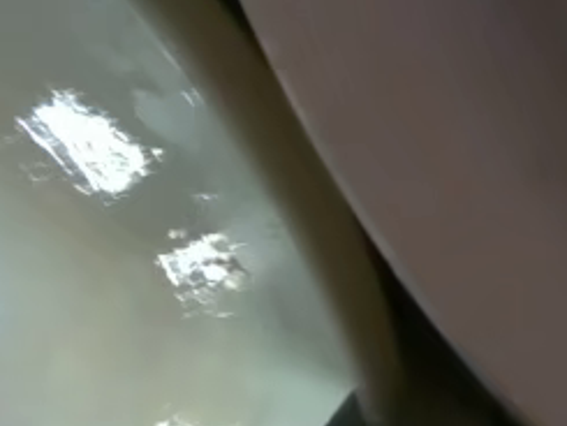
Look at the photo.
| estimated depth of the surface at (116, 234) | 0.118 m |
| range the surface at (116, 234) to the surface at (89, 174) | 0.010 m |
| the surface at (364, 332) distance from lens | 0.090 m |
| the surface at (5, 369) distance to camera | 0.153 m |
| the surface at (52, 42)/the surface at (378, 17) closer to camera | The surface at (378, 17) |
